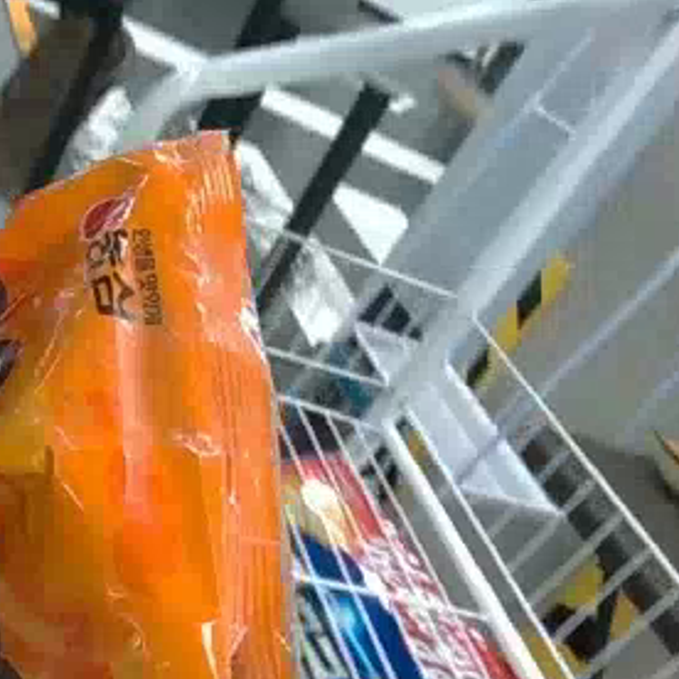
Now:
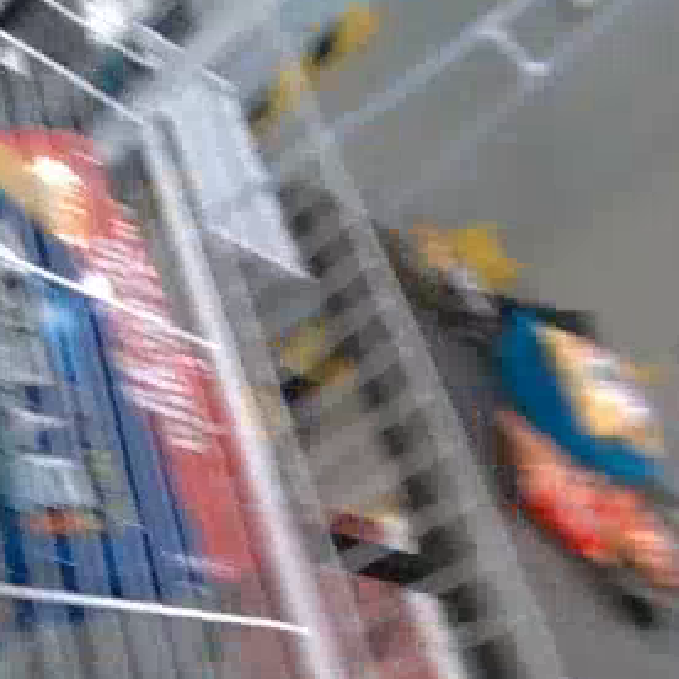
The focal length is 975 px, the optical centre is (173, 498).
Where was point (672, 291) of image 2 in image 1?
out of view
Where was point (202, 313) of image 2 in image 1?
[470, 582]
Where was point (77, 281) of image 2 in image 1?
[352, 583]
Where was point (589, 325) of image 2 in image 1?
out of view
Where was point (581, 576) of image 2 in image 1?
out of view
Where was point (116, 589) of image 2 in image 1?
out of view
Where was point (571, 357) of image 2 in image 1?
out of view
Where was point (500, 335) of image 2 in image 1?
out of view
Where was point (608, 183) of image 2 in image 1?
out of view
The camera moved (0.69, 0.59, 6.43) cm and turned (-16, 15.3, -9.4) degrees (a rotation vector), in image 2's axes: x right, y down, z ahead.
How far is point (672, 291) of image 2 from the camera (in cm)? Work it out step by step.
Same point in image 1: out of view, so can't triangulate
Estimated depth ≈ 190.6 cm
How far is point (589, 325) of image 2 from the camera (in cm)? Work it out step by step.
Same point in image 1: out of view, so can't triangulate
Estimated depth ≈ 163.5 cm
